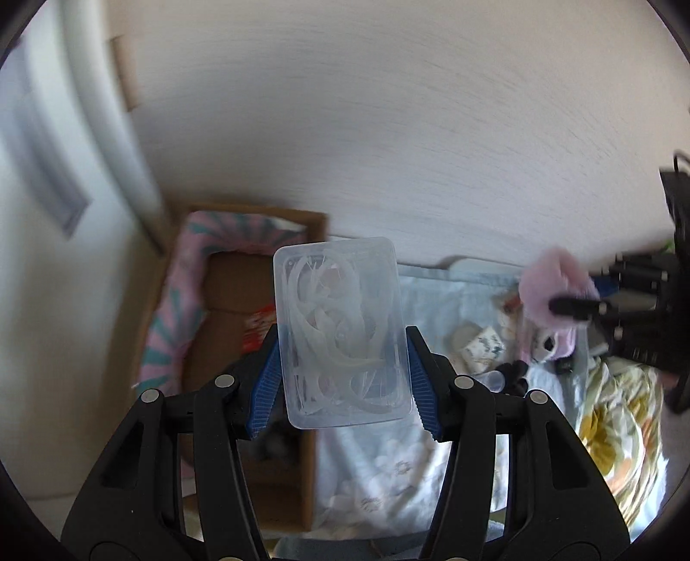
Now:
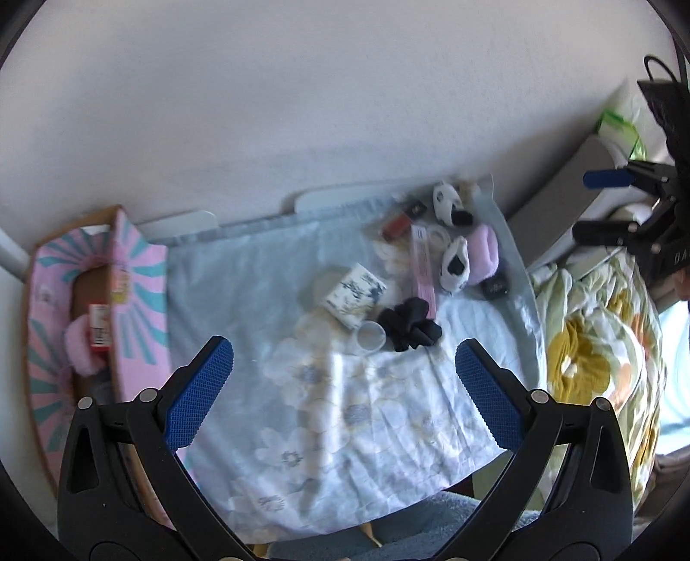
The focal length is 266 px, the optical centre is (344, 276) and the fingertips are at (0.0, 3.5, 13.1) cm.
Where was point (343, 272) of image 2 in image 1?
[478, 329]
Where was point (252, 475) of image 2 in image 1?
[366, 477]
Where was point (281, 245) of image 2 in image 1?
[436, 294]
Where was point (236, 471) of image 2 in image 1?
[353, 472]
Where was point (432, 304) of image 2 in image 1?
[529, 368]
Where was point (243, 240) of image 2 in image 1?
[407, 280]
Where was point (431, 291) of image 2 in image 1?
[528, 358]
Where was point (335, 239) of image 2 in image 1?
[473, 300]
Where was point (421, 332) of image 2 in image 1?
[521, 387]
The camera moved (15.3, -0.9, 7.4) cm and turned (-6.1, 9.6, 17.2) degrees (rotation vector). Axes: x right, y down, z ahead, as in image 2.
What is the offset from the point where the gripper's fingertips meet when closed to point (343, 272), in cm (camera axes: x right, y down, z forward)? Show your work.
Match in image 1: (478, 329)
Lens distortion: too large to triangulate
Estimated depth ~ 35.5 cm
Right of the camera = (x - centre x) * depth / focal length = (343 - 344) * 35.5 / 266 = -0.1 cm
Down from the camera = (y - centre y) * depth / focal length = (272 - 276) * 35.5 / 266 = -0.5 cm
Offset = (right, down, depth) - fingertips = (-0.1, -0.5, 35.5) - (0.0, 3.5, 13.1) = (-0.1, -4.0, 22.4) cm
Between the fingers? no
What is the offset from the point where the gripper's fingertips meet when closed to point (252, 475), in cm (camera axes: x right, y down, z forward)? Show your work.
Match in image 1: (366, 477)
Lens distortion: too large to triangulate
Estimated depth ~ 21.6 cm
Right of the camera ~ -10.0 cm
Down from the camera ~ 21.6 cm
Offset = (right, down, depth) - fingertips = (-10.0, 21.6, 21.6) - (0.0, 3.5, 13.1) = (-10.0, 18.1, 8.5) cm
Between the fingers? no
